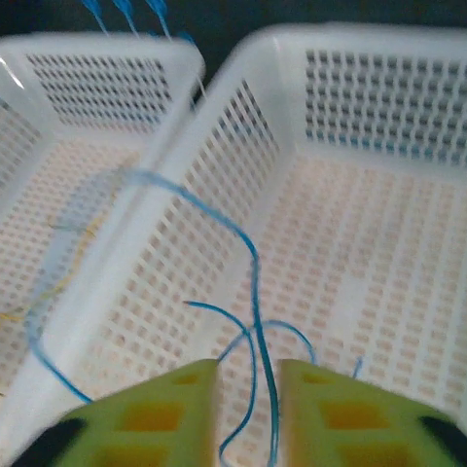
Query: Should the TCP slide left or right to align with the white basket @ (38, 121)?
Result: Left.
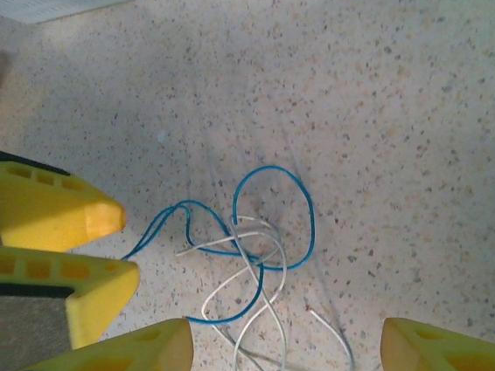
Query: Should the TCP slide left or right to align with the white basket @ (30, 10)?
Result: Left.
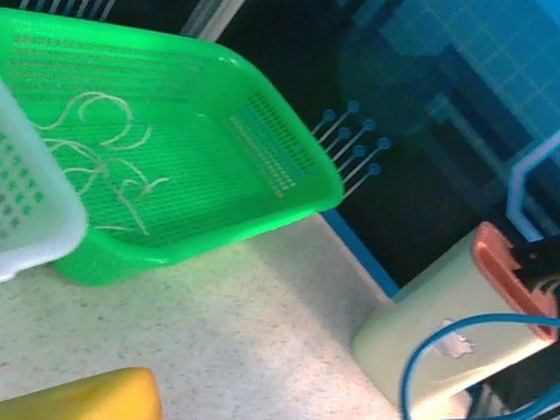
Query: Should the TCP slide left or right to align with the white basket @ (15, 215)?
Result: Left.
